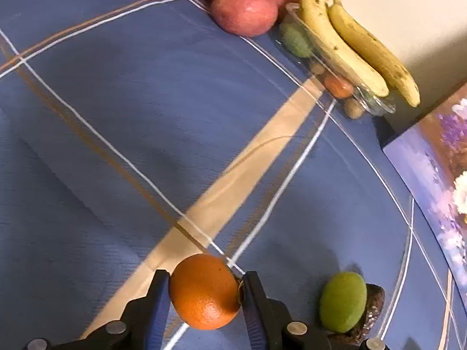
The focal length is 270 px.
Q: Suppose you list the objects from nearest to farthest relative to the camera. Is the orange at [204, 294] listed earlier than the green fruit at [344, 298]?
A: Yes
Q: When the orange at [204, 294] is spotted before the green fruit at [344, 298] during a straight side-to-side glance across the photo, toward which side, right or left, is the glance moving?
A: Right
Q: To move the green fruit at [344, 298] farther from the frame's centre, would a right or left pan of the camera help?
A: Left
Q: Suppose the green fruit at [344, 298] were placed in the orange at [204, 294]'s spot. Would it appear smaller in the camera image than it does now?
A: No
